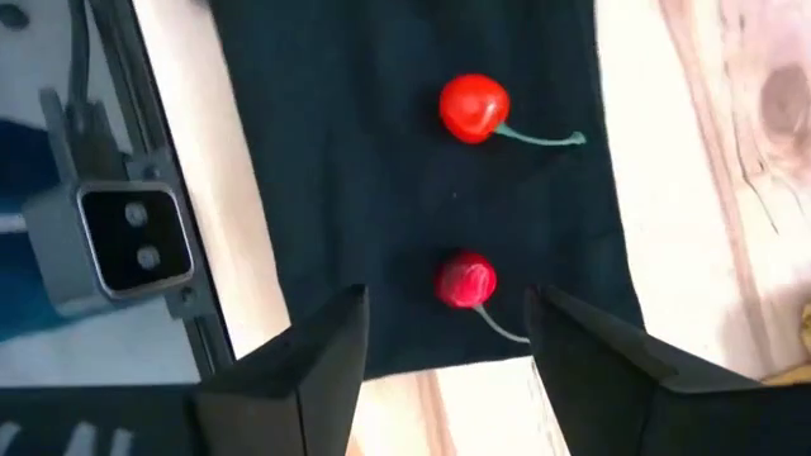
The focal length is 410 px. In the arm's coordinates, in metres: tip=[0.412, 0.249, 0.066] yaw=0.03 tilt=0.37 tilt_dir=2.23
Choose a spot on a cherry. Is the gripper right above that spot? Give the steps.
Cherry: pixel (465, 278)
Where the gripper would land: (469, 272)
Error right in the picture ≈ -0.001 m
Error up in the picture ≈ -0.002 m
Picture right, in the arm's axes = (cos(yaw), sin(yaw)) = (cos(0.03), sin(0.03)) = (1.000, 0.030)
Picture up, in the arm's axes = (-sin(yaw), cos(yaw)) = (-0.030, 1.000)
Move = error right * picture right + error up * picture up = -0.001 * (1.000, 0.030) + (-0.002) * (-0.030, 1.000) = (-0.001, -0.002) m
New position = tip + move = (0.412, 0.249) + (-0.001, -0.002) = (0.411, 0.247) m
Distance to move = sqrt((-0.001)^2 + (-0.002)^2) = 0.002 m
Lined up (within 0.02 m)? 0.002 < 0.02, so yes
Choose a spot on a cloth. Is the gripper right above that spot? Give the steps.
Cloth: pixel (387, 195)
Where the gripper would land: (469, 272)
Error right in the picture ≈ -0.033 m
Error up in the picture ≈ 0.028 m
Picture right, in the arm's axes = (cos(yaw), sin(yaw)) = (cos(0.03), sin(0.03)) = (1.000, 0.030)
Picture up, in the arm's axes = (-sin(yaw), cos(yaw)) = (-0.030, 1.000)
Move = error right * picture right + error up * picture up = -0.033 * (1.000, 0.030) + 0.028 * (-0.030, 1.000) = (-0.034, 0.027) m
New position = tip + move = (0.412, 0.249) + (-0.034, 0.027) = (0.378, 0.276) m
Distance to move = sqrt((-0.034)^2 + 0.027^2) = 0.043 m
Lined up (within 0.02 m)? 0.043 >= 0.02, so no
